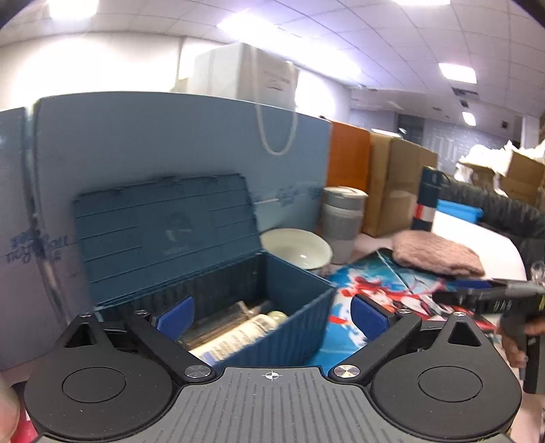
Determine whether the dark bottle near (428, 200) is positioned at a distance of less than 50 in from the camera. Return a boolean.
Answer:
true
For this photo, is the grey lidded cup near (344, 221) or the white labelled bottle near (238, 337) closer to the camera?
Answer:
the white labelled bottle
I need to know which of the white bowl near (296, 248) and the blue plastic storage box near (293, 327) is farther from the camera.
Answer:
the white bowl
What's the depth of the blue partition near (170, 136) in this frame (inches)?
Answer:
8.9 in
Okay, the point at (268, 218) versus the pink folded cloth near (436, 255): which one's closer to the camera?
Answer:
the point at (268, 218)
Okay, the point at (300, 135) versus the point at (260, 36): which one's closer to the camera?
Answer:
the point at (300, 135)
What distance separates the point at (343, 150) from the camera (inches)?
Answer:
21.3 in
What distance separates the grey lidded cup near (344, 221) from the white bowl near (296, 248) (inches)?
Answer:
5.6 in
